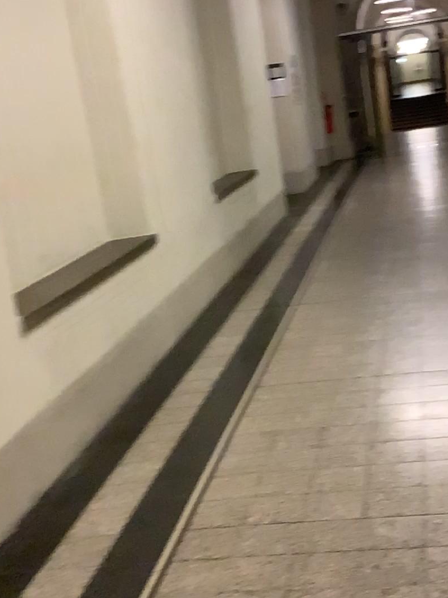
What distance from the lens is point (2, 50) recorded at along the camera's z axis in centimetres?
406

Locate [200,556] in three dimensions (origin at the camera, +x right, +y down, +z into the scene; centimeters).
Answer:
(-7, 82, 290)

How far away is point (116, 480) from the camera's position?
3606mm

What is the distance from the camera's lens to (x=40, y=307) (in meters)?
3.71

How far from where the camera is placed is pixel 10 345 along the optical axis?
3.39 meters

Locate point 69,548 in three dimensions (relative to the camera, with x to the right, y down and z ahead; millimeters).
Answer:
(-519, 842, 3107)

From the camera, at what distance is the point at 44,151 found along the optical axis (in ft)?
14.5

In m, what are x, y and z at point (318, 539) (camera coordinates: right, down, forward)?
(0.30, 0.77, 2.88)

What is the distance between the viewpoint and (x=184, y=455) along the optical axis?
12.3 feet

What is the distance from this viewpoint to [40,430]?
3.56 meters

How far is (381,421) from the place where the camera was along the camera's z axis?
3.75 metres

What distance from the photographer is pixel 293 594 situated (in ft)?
8.51
